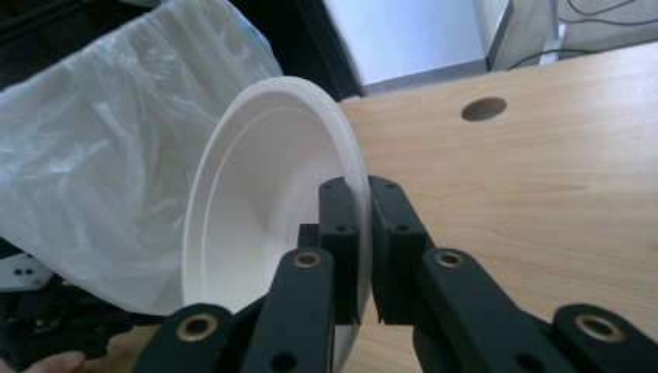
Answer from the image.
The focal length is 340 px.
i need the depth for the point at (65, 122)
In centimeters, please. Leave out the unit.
19.5

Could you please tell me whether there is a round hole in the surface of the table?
Yes, there is a round hole in the table.

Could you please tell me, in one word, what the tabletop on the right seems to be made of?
Wood

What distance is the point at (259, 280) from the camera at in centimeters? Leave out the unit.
19.2

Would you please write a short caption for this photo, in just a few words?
Gripper holding a white bowl

